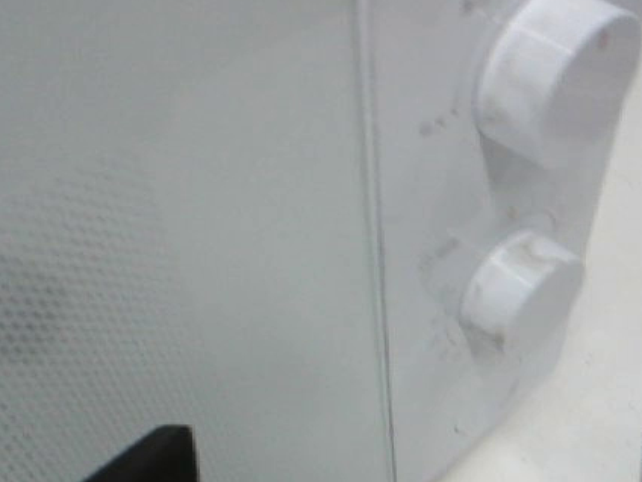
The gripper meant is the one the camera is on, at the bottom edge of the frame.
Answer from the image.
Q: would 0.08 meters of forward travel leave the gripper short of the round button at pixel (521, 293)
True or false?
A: true
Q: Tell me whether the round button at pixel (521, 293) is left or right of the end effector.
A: Right!
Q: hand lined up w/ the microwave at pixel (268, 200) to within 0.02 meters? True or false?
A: false
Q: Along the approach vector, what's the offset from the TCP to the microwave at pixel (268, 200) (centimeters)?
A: Roughly 6.2 centimeters ahead of the tips.
